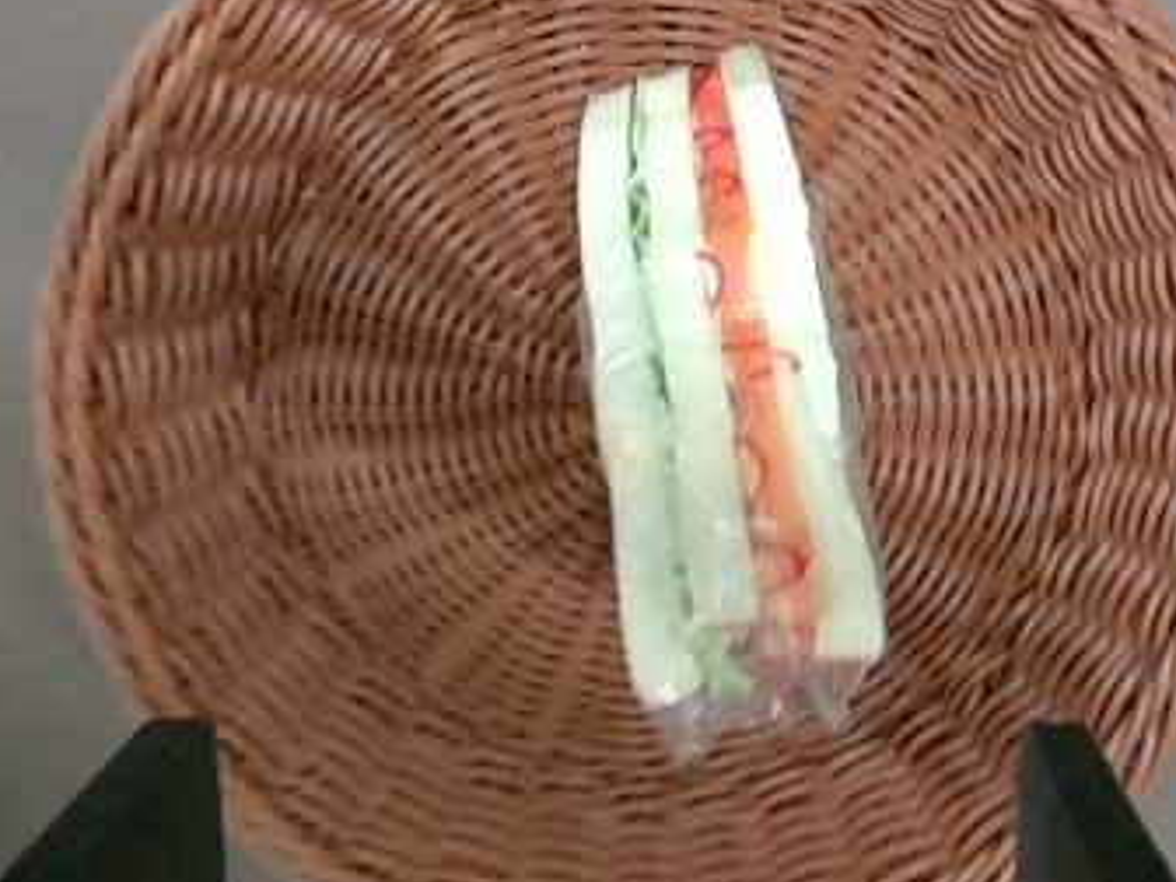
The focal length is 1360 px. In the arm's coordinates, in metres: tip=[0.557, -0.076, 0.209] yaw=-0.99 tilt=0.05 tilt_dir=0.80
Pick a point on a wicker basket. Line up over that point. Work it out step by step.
Wicker basket: pixel (313, 404)
Where the gripper would land: (668, 529)
Error right in the image ≈ -0.099 m
Error up in the image ≈ 0.004 m
Image right, in the arm's axes = (cos(yaw), sin(yaw)) = (cos(-0.99), sin(-0.99)) = (0.549, -0.836)
Image up, in the arm's axes = (-sin(yaw), cos(yaw)) = (0.836, 0.549)
Move = error right * image right + error up * image up = -0.099 * (0.549, -0.836) + 0.004 * (0.836, 0.549) = (-0.051, 0.085) m
Target = tip + move = (0.557, -0.076) + (-0.051, 0.085) = (0.506, 0.009) m
Length of the move = sqrt((-0.051)^2 + 0.085^2) = 0.099 m
Already lined up (within 0.02 m)? 0.099 >= 0.02, so no
